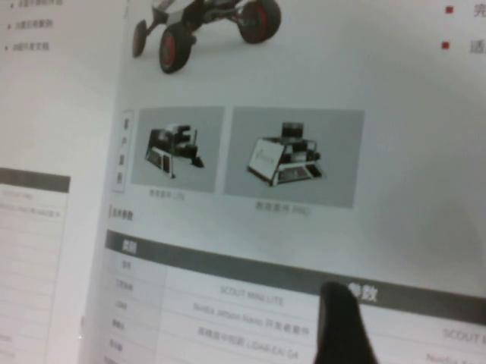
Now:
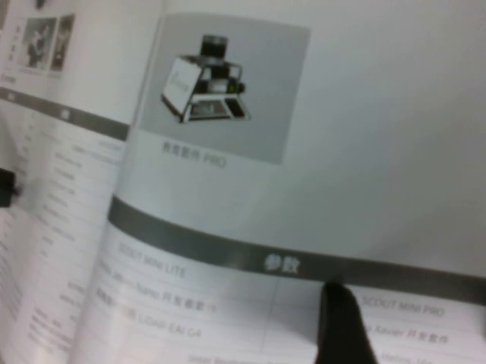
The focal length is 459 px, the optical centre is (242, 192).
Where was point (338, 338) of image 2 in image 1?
on the gripper
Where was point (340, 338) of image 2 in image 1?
on the gripper
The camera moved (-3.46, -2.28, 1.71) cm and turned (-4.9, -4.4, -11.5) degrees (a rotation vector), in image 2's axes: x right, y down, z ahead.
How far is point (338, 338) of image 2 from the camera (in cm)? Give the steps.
Same point in image 1: it moves with the camera, so can't triangulate
Depth by eye ≈ 8.7 cm
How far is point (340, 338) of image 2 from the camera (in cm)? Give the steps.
Same point in image 1: it moves with the camera, so can't triangulate
Depth by eye ≈ 8.6 cm
